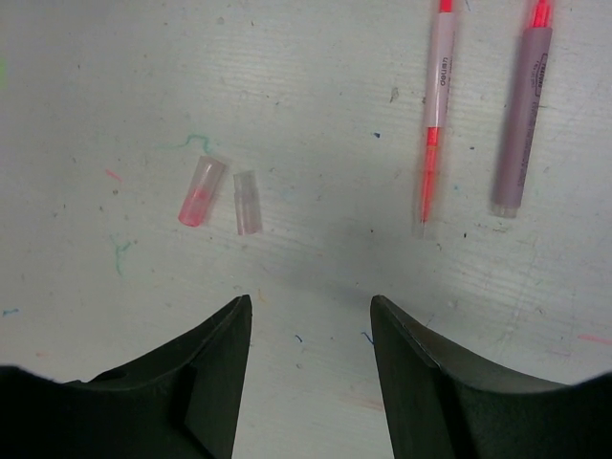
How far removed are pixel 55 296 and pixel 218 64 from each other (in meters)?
0.191

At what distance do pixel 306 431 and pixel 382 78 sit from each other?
0.206m

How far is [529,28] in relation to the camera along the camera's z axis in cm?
15.6

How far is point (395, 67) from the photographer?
17.7 cm

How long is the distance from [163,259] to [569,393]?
0.730 ft

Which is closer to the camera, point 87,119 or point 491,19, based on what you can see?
point 491,19

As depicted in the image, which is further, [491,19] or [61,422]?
[491,19]

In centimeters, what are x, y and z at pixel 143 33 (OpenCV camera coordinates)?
(-9.2, -10.9, 20.1)

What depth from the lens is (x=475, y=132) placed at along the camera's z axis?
17.5cm

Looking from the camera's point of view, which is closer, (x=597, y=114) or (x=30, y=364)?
(x=597, y=114)

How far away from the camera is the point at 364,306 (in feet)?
0.673

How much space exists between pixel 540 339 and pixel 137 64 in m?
0.259

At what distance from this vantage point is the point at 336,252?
0.202m

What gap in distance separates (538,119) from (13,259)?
32.7 cm

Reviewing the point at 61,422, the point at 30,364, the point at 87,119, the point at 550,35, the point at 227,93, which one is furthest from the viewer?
the point at 30,364

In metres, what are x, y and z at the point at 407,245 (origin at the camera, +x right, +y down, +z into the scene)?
(0.048, 0.005, 0.193)

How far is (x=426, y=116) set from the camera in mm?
173

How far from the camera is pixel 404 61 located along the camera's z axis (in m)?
0.175

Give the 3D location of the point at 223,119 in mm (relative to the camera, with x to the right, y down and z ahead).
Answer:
(-48, -62, 201)

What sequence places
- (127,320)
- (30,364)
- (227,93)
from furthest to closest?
1. (30,364)
2. (127,320)
3. (227,93)

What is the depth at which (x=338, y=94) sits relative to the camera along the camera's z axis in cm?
18.5

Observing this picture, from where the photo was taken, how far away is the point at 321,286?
0.683 ft

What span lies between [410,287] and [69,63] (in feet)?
0.757
